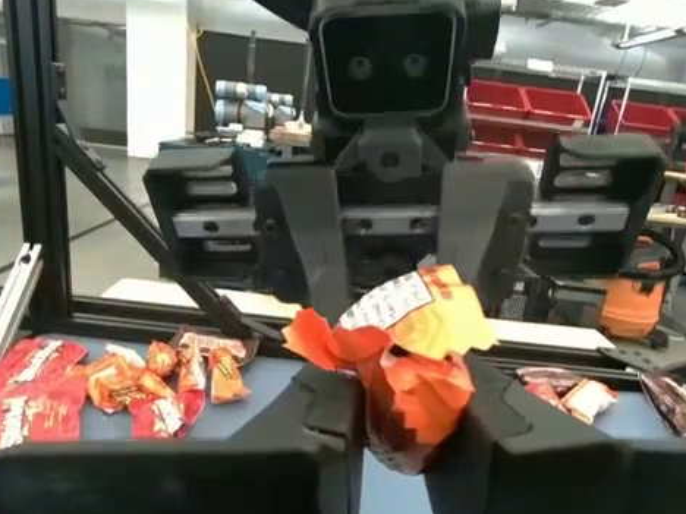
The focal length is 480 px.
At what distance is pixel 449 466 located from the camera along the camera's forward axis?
0.07 meters

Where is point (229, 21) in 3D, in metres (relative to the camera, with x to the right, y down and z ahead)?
(-1.066, -2.215, 4.431)

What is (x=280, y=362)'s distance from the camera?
536 millimetres

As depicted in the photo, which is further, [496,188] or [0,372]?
[0,372]

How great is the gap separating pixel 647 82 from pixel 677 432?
4.65m

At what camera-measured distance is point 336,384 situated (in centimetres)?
7.4

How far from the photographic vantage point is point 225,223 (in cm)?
18.5

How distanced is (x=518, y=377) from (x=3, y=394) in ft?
1.67

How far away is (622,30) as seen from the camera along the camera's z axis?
417.3cm

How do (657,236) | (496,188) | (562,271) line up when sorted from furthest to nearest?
(657,236)
(562,271)
(496,188)

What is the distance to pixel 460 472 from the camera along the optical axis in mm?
70

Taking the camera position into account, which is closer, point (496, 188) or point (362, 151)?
point (496, 188)

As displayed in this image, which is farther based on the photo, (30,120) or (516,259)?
(30,120)

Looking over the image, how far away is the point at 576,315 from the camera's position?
2.09 metres

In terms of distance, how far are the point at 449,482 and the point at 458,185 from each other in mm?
100

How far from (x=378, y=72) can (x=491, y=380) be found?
120mm

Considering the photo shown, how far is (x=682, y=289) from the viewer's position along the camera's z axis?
3898mm

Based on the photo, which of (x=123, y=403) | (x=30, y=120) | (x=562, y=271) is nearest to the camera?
(x=562, y=271)

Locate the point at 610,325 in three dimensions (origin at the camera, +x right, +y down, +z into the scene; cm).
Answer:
(155.1, 40.0, 273.4)

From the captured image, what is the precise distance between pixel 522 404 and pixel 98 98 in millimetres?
5624

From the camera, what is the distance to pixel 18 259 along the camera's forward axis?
1.628 feet

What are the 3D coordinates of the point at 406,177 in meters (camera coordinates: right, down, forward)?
(0.024, -0.029, 0.175)

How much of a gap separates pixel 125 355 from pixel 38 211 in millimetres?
182
